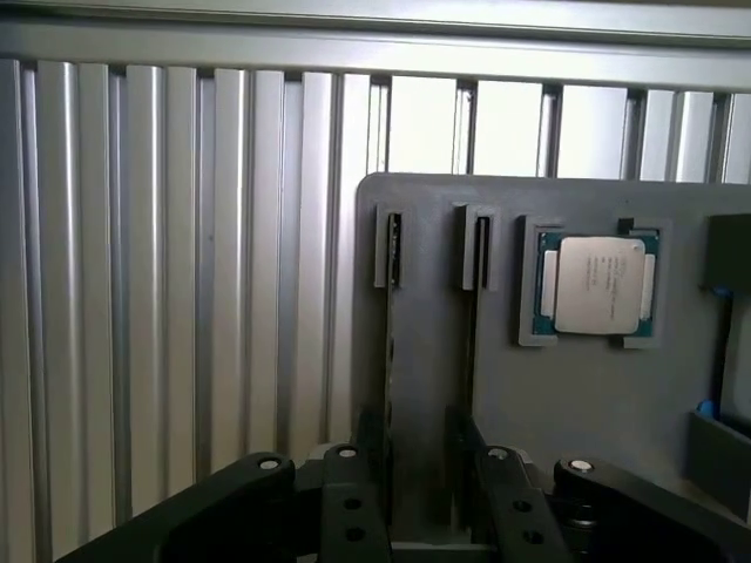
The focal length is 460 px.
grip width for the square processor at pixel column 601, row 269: 0.04 m
